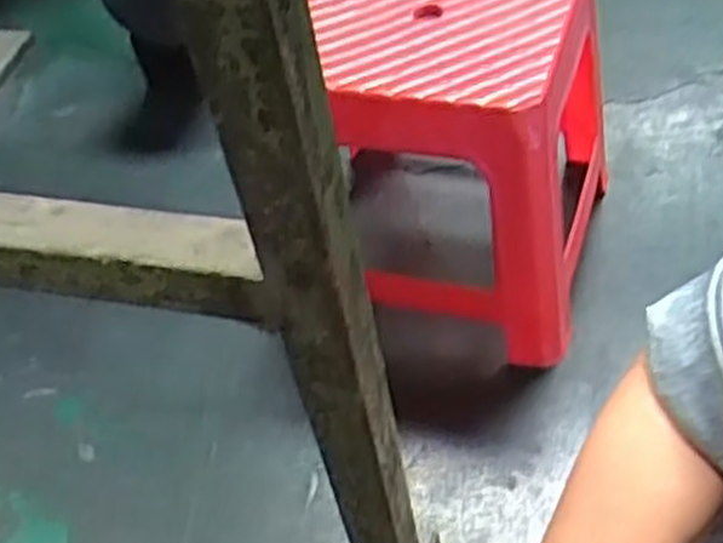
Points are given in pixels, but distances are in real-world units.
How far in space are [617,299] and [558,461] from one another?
0.185 metres

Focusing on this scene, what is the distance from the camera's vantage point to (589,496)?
1.178 ft

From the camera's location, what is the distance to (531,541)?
28.95 inches

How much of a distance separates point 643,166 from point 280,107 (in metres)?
0.813

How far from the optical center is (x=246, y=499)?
0.800 m

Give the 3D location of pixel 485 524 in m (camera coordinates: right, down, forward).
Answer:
(0.098, 0.200, 0.746)

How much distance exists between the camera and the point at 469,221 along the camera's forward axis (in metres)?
0.997

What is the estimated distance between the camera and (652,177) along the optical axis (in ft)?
3.326

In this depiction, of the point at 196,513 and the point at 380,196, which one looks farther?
the point at 380,196

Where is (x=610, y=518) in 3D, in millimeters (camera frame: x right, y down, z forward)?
(93, 92, 348)

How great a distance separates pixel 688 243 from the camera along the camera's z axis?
0.930m

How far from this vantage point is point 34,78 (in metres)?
1.263

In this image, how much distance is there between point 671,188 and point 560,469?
38.2 cm

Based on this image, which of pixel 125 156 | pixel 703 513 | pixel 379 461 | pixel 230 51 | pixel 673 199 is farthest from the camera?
pixel 125 156

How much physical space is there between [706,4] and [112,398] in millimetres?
941

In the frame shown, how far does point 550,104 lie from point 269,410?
37.4 centimetres

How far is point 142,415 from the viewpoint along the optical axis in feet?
2.874

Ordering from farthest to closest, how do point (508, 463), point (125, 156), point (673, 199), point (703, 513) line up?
point (125, 156) > point (673, 199) > point (508, 463) > point (703, 513)

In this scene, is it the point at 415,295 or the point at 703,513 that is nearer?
the point at 703,513

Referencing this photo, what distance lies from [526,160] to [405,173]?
32.9 centimetres

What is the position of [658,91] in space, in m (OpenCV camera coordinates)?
(0.363, -0.220, 1.142)

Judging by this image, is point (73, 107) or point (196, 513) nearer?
point (196, 513)

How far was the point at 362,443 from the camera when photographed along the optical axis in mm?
433
